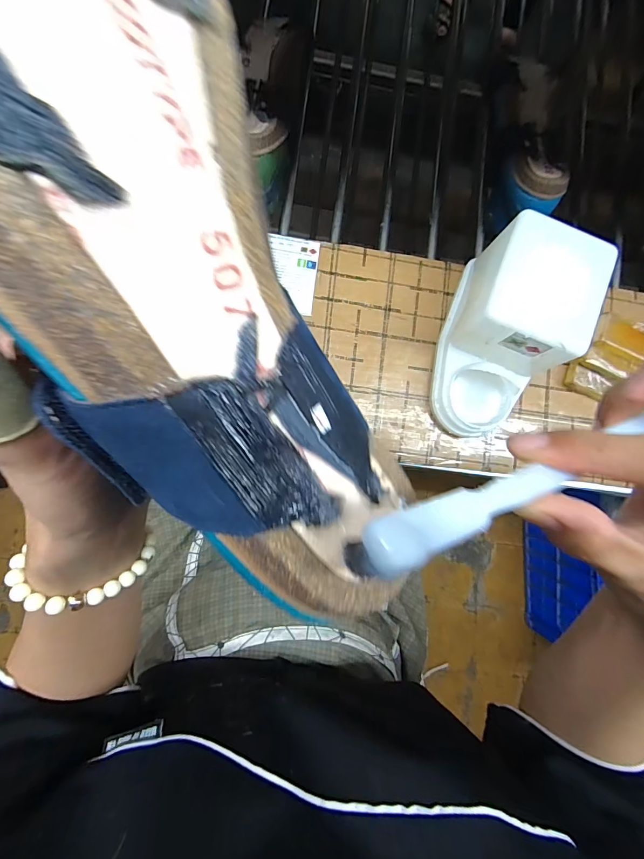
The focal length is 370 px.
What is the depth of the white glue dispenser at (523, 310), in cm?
35.7
